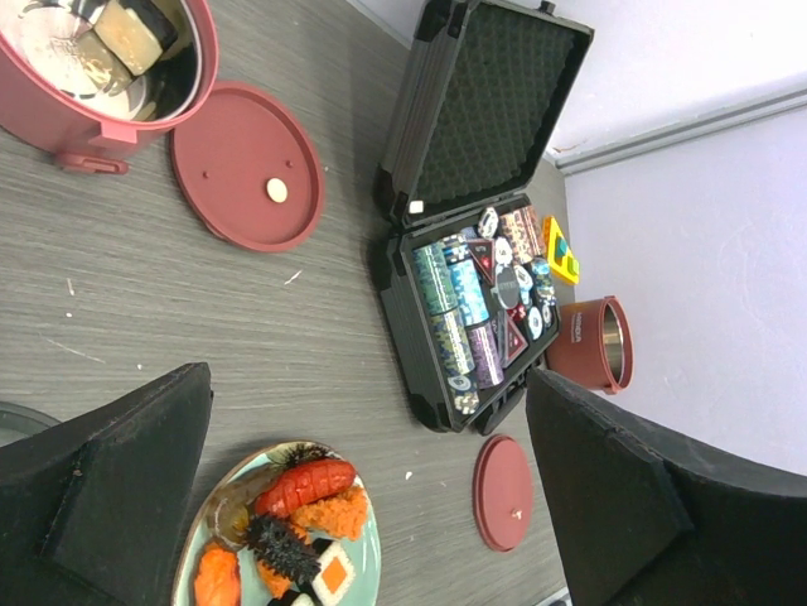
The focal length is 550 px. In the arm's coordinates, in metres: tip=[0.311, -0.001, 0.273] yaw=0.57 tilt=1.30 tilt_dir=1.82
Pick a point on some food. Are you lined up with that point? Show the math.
Food: pixel (217, 583)
Spot straight below the gripper: (37, 419)
Offset right in the picture ~ 0.115 m
Offset up in the picture ~ -0.100 m
Picture right, in the arm's axes = (cos(yaw), sin(yaw)) = (cos(0.57), sin(0.57)) = (0.842, 0.540)
Picture up, in the arm's axes = (-sin(yaw), cos(yaw)) = (-0.540, 0.842)
Move = offset right * picture right + offset up * picture up = 0.115 * (0.842, 0.540) + (-0.100) * (-0.540, 0.842) = (0.151, -0.022) m
New position = tip + move = (0.311, -0.001) + (0.151, -0.022) = (0.462, -0.023) m
Length of the move = sqrt(0.151**2 + (-0.022)**2) = 0.153 m
Lined up (within 0.02 m)? 0.153 >= 0.02, so no
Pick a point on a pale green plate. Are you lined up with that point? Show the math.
Pale green plate: pixel (362, 549)
Spot straight below the gripper: (37, 419)
Offset right in the picture ~ 0.266 m
Offset up in the picture ~ -0.096 m
Picture right, in the arm's axes = (cos(yaw), sin(yaw)) = (cos(0.57), sin(0.57)) = (0.842, 0.540)
Picture up, in the arm's axes = (-sin(yaw), cos(yaw)) = (-0.540, 0.842)
Move = offset right * picture right + offset up * picture up = 0.266 * (0.842, 0.540) + (-0.096) * (-0.540, 0.842) = (0.276, 0.063) m
New position = tip + move = (0.311, -0.001) + (0.276, 0.063) = (0.587, 0.062) m
Length of the move = sqrt(0.276**2 + 0.063**2) = 0.283 m
Lined up (within 0.02 m)? 0.283 >= 0.02, so no
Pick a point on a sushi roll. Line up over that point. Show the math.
Sushi roll: pixel (333, 581)
Spot straight below the gripper: (37, 419)
Offset right in the picture ~ 0.222 m
Offset up in the picture ~ -0.114 m
Picture right, in the arm's axes = (cos(yaw), sin(yaw)) = (cos(0.57), sin(0.57)) = (0.842, 0.540)
Picture up, in the arm's axes = (-sin(yaw), cos(yaw)) = (-0.540, 0.842)
Move = offset right * picture right + offset up * picture up = 0.222 * (0.842, 0.540) + (-0.114) * (-0.540, 0.842) = (0.248, 0.024) m
New position = tip + move = (0.311, -0.001) + (0.248, 0.024) = (0.559, 0.023) m
Length of the move = sqrt(0.248**2 + 0.024**2) = 0.249 m
Lined up already (within 0.02 m)? 0.249 >= 0.02, so no
